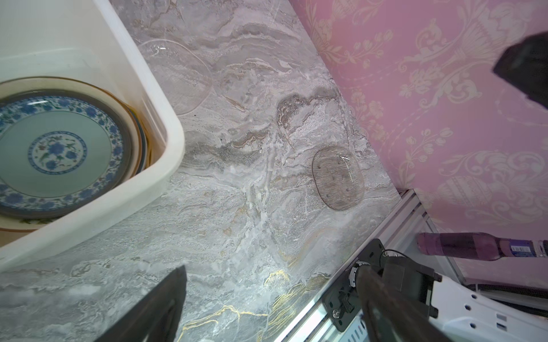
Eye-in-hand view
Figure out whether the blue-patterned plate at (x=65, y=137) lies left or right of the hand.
Left for the blue-patterned plate at (x=65, y=137).

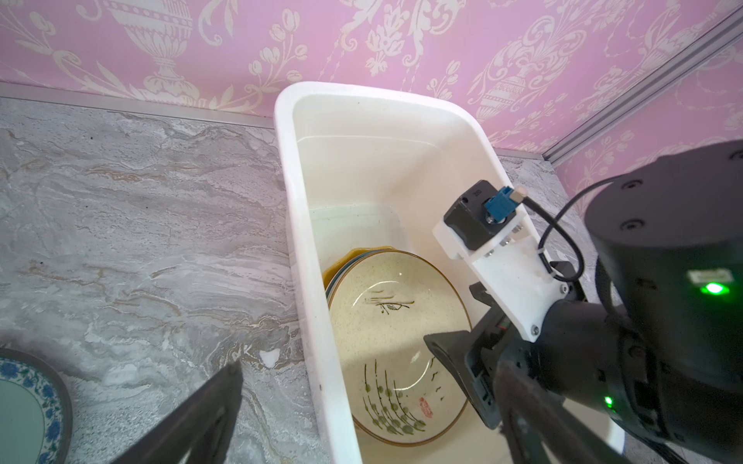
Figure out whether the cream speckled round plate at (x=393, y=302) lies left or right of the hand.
Right for the cream speckled round plate at (x=393, y=302).

